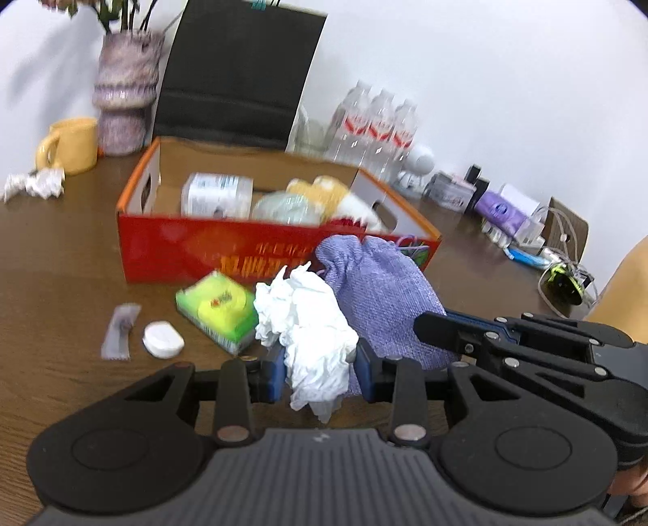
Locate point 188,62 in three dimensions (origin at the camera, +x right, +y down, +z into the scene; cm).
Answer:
(-23.2, -36.0, 39.2)

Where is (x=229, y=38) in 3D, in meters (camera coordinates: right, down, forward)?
(-0.162, -0.402, 0.390)

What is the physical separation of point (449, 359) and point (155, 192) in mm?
401

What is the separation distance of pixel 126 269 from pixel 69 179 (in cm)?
29.7

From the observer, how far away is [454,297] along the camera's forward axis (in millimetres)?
387

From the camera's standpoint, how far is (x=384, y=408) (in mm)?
214

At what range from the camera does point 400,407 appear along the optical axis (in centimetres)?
7.0

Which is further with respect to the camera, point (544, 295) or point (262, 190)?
point (544, 295)

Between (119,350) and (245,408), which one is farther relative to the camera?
(119,350)

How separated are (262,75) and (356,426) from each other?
536mm

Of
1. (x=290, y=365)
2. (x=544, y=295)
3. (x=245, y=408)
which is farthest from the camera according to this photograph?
(x=544, y=295)

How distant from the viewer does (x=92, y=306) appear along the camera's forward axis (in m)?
0.20

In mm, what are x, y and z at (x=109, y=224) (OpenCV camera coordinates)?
(-249, -54, 287)

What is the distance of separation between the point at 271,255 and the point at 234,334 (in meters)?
0.09

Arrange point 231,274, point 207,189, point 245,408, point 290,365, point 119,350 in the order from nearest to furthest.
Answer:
point 245,408 < point 290,365 < point 119,350 < point 231,274 < point 207,189

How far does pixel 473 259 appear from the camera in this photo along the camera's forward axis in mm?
526

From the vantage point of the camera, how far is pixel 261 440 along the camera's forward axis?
5.7 cm

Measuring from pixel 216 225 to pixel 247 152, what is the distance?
0.774 ft

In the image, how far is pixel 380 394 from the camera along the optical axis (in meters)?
0.10

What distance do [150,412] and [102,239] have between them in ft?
0.95

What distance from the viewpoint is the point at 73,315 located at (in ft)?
0.60

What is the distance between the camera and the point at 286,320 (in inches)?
6.03

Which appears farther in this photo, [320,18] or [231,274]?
[320,18]
